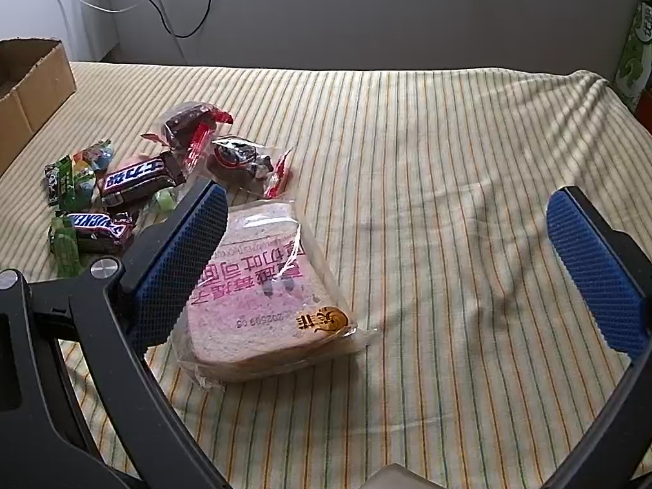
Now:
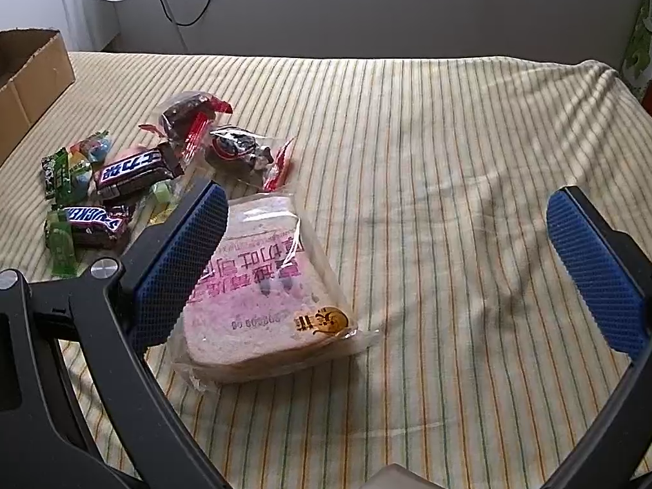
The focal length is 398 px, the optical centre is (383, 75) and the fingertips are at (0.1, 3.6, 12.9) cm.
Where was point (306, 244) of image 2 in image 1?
[306, 248]
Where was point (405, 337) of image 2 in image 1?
[403, 336]
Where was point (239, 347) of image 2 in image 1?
[243, 345]
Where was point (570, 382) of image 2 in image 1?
[563, 380]
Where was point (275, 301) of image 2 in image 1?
[277, 302]
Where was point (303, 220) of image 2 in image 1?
[303, 225]
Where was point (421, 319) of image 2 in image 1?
[418, 320]
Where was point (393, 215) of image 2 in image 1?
[390, 221]
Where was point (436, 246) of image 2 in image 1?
[432, 250]
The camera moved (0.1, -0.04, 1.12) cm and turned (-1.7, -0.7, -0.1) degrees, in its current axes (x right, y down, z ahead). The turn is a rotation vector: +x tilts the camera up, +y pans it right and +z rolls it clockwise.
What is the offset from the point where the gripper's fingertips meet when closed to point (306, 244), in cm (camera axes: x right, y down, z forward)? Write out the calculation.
Same point in image 1: (306, 248)
Lens distortion: significant, but it mostly cancels in the depth
Corrected for the turn = (306, 248) rotated by (1.7, 0.7, 0.1) degrees = (312, 234)
Shift in y = 234 - 244 = -10 px
Pixels from centre = 234 - 75 = 159 px
Depth = (focal length * move down - pixels from centre * move ahead) / shift = (398 * (-0.04) - 159 * 1.12) / (-10) = (-15.92 - 178.08) / (-10) = -194 / (-10) = 19.4 cm
Right of the camera: about -4.1 cm
Down from the camera: about 9.0 cm
Offset = (right, down, depth) - fingertips = (-4.1, 9.0, 19.4) - (0.1, 3.6, 12.9) = (-4.2, 5.4, 6.5) cm
Would the fingertips close on that exact spot? no
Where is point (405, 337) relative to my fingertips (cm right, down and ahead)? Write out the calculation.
Same point in image 1: (403, 336)
Lens distortion: significant, but it mostly cancels in the depth
Corrected for the turn = (403, 336) rotated by (1.7, 0.7, 0.1) degrees = (407, 320)
Shift in y = 320 - 337 = -17 px
Pixels from centre = 320 - 75 = 245 px
Depth = (focal length * move down - pixels from centre * move ahead) / shift = (398 * (-0.04) - 245 * 1.12) / (-17) = (-15.92 - 274.4) / (-17) = -290.32 / (-17) = 17.1 cm
Right of the camera: about 1.2 cm
Down from the camera: about 13.4 cm
Offset = (right, down, depth) - fingertips = (1.2, 13.4, 17.1) - (0.1, 3.6, 12.9) = (1.1, 9.8, 4.2) cm
Would the fingertips close on that exact spot? no
